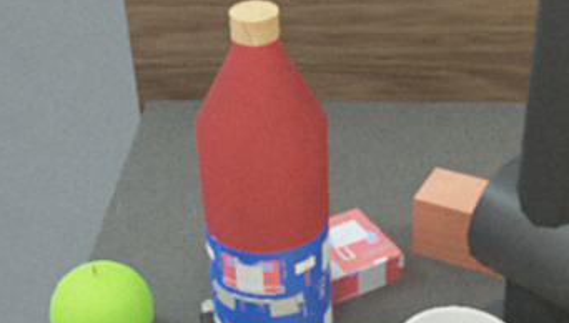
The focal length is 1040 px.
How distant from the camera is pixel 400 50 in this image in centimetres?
113.5

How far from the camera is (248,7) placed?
65.5 cm

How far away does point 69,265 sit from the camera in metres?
2.019

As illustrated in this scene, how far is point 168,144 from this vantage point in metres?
1.117

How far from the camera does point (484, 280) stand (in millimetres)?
908

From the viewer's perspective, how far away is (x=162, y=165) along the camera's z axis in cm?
108.2

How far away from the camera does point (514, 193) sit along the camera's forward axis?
0.718 metres
